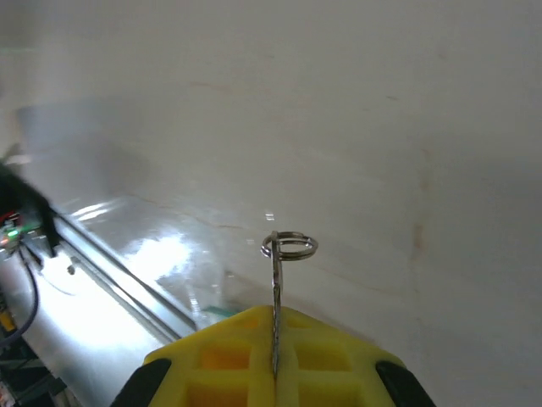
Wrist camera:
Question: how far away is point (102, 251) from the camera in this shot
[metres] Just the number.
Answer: 0.272

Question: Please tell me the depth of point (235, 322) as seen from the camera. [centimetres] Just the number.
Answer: 8.0

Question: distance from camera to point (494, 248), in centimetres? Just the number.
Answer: 8.9

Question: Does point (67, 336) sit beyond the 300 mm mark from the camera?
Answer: Yes.

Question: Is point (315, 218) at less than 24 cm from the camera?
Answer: Yes.

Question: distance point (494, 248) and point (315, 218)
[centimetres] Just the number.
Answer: 5.6

